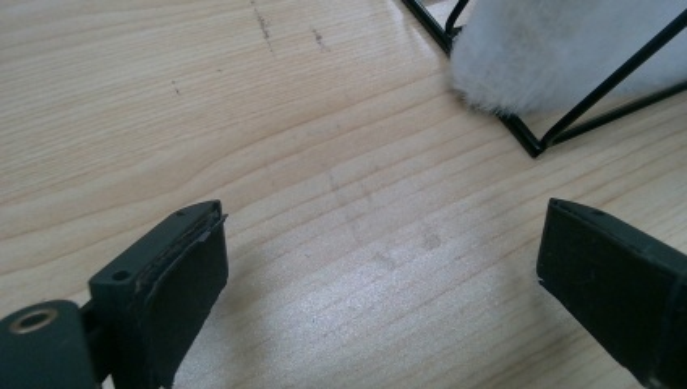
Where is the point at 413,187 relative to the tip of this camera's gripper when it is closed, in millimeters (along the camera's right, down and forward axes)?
(15, -10, 12)

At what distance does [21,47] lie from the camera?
6.24 inches

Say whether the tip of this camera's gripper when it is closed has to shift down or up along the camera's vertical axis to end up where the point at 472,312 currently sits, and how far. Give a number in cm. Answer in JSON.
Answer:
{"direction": "down", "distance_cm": 2.8}

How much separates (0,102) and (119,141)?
0.06m

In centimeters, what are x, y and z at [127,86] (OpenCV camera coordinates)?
(-9.2, -4.6, 14.8)

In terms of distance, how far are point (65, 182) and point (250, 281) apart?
0.08 m

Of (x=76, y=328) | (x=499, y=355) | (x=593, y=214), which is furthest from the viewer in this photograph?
(x=499, y=355)

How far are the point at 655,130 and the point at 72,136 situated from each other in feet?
0.74

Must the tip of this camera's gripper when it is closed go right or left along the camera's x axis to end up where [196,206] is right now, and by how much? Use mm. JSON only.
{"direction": "left", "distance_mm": 45}

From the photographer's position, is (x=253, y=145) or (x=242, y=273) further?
(x=253, y=145)

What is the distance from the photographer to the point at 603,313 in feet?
0.24

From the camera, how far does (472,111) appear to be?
139mm

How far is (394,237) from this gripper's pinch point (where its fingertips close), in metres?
0.01

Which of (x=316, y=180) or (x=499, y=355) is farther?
(x=316, y=180)

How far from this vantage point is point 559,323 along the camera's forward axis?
0.10 metres

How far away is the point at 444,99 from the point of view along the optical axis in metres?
0.14

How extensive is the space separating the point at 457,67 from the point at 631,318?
0.320 ft

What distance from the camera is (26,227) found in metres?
0.12

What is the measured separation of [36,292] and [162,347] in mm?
81

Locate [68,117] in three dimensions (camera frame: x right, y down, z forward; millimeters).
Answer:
(-112, -31, 141)

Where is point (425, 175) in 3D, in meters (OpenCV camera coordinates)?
(0.029, -0.007, 0.127)

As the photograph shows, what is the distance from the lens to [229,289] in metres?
0.11

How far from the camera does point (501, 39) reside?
11.5cm

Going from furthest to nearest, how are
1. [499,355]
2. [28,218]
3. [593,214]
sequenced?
[28,218]
[499,355]
[593,214]

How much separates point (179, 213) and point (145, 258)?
0.76 inches

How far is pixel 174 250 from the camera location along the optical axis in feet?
0.23

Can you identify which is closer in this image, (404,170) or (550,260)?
(550,260)
